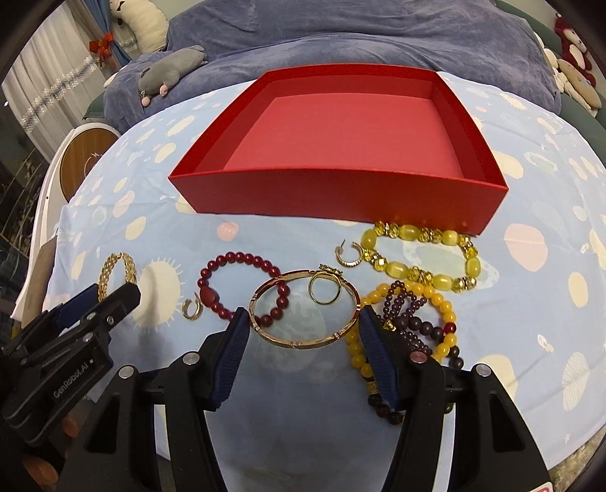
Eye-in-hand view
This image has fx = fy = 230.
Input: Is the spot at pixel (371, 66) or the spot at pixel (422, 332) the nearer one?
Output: The spot at pixel (422, 332) is in front.
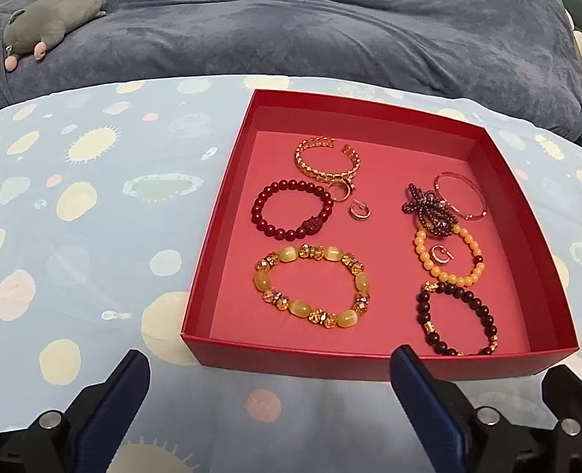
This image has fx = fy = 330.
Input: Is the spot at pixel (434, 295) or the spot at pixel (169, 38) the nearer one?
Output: The spot at pixel (434, 295) is in front.
